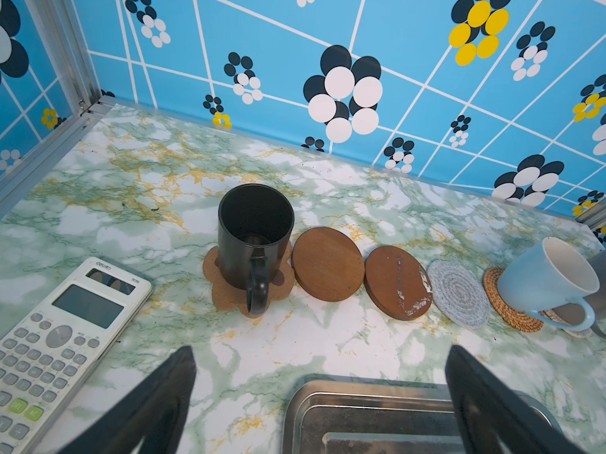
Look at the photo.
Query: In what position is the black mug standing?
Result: The black mug is standing upright.
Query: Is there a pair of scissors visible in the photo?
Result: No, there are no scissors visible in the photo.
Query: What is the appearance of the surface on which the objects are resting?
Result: A marble-patterned countertop
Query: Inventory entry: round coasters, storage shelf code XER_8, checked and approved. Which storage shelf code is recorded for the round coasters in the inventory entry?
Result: XER_8
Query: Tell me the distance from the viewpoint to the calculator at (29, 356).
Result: Around 0.255 m
